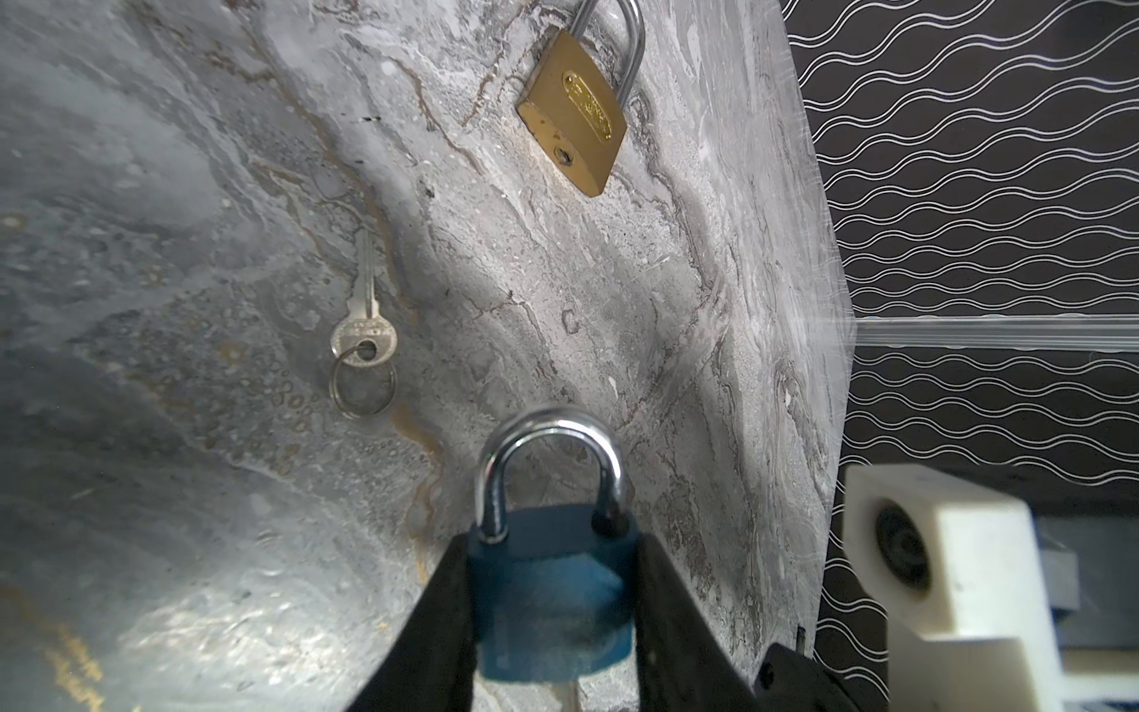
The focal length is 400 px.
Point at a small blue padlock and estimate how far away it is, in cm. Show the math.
Position in the image: (551, 559)
Edge pixels: (468, 544), (636, 544)
Size in pixels = 636 − 468 = 168 px
Real size ≈ 3.5 cm
Distance from the camera = focal length × real size ÷ size in pixels = 400 × 3.5 ÷ 168 = 8.3 cm
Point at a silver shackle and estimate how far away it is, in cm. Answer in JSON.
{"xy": [516, 431], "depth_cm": 8.0}
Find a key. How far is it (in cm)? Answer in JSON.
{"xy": [365, 327], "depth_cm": 13.5}
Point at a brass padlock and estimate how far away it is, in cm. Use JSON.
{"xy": [571, 110], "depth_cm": 18.4}
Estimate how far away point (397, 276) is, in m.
0.143
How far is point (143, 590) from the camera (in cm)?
9.9
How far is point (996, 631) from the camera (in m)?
0.082
